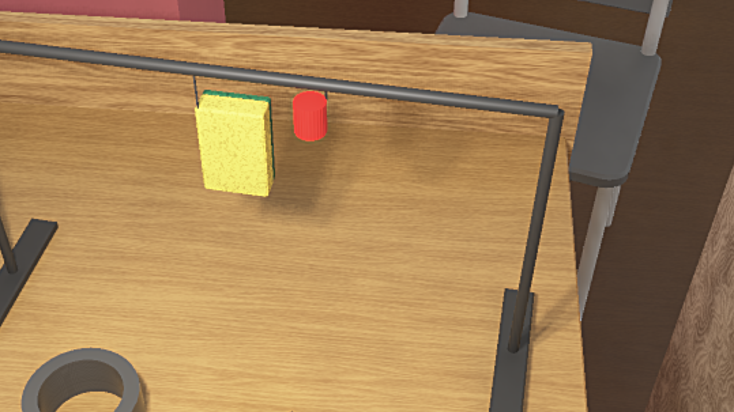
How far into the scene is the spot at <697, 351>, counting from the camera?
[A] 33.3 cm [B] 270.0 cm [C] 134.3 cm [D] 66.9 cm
[C]
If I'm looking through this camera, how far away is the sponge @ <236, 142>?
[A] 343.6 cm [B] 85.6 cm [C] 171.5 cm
[B]
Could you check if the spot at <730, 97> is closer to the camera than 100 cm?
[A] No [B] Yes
[A]
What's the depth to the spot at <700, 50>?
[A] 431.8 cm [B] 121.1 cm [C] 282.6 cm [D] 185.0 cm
[C]
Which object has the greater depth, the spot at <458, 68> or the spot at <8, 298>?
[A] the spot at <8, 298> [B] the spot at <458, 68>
[B]
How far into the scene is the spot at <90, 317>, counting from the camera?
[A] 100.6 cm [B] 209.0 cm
[A]
